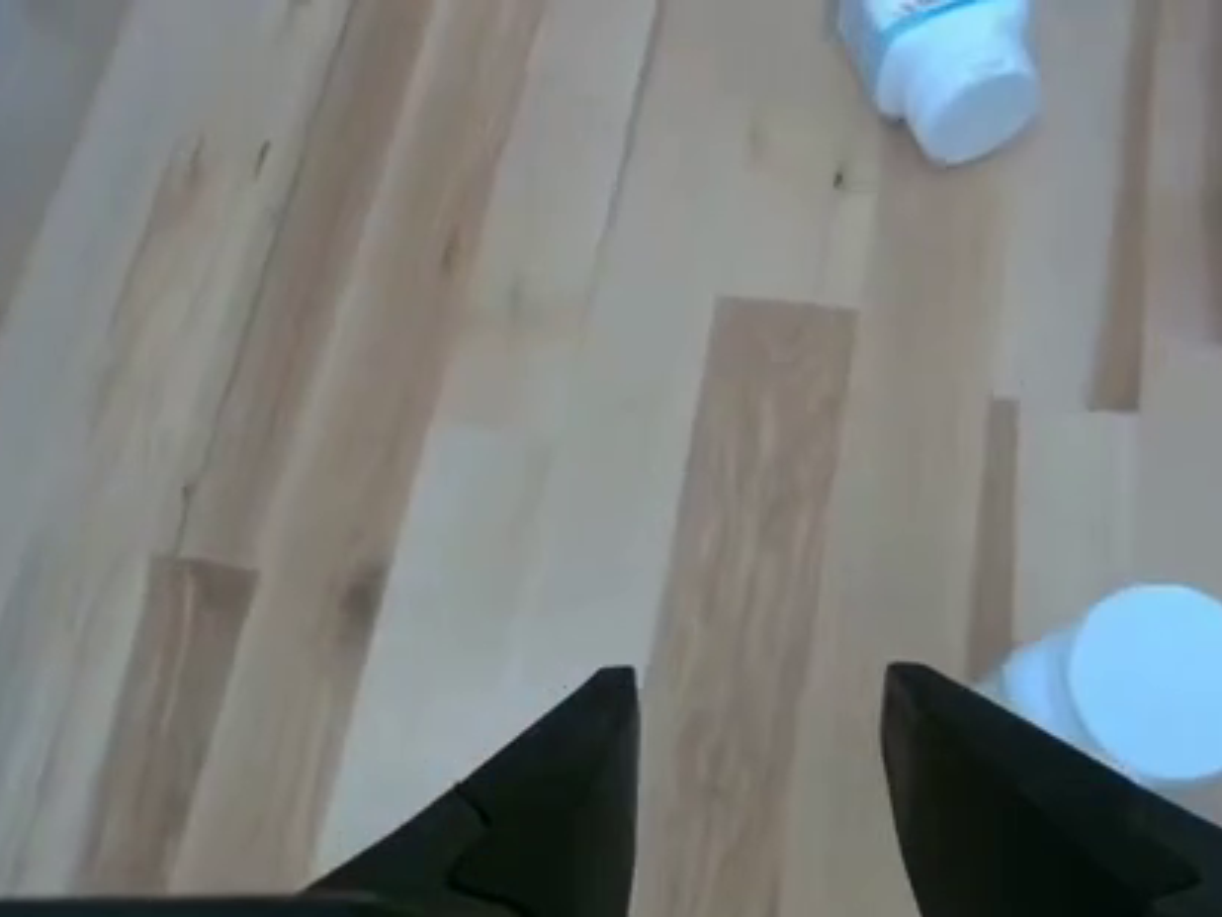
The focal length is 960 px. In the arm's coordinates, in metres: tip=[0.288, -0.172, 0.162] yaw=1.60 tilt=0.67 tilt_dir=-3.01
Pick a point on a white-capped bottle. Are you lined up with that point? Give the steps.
White-capped bottle: at (941, 54)
Where the gripper would land if lowered vertically: (762, 803)
Offset right in the picture ≈ 0.063 m
Offset up in the picture ≈ 0.218 m
Picture right, in the arm's axes = (cos(yaw), sin(yaw)) = (cos(1.60), sin(1.60)) = (-0.029, 1.000)
Picture up, in the arm's axes = (-sin(yaw), cos(yaw)) = (-1.000, -0.029)
Move = offset right * picture right + offset up * picture up = 0.063 * (-0.029, 1.000) + 0.218 * (-1.000, -0.029) = (-0.220, 0.057) m
Goal = tip + move = (0.288, -0.172) + (-0.220, 0.057) = (0.068, -0.115) m
Distance to move = sqrt((-0.220)^2 + 0.057^2) = 0.227 m
Lined up (within 0.02 m)? 0.227 >= 0.02, so no
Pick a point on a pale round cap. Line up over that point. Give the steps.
Pale round cap: at (1167, 672)
Where the gripper would land if lowered vertically: (762, 803)
Offset right in the picture ≈ 0.082 m
Offset up in the picture ≈ 0.019 m
Picture right, in the arm's axes = (cos(yaw), sin(yaw)) = (cos(1.60), sin(1.60)) = (-0.029, 1.000)
Picture up, in the arm's axes = (-sin(yaw), cos(yaw)) = (-1.000, -0.029)
Move = offset right * picture right + offset up * picture up = 0.082 * (-0.029, 1.000) + 0.019 * (-1.000, -0.029) = (-0.021, 0.081) m
Goal = tip + move = (0.288, -0.172) + (-0.021, 0.081) = (0.267, -0.091) m
Distance to move = sqrt((-0.021)^2 + 0.081^2) = 0.084 m
Lined up before moving (within 0.02 m)? 0.084 >= 0.02, so no
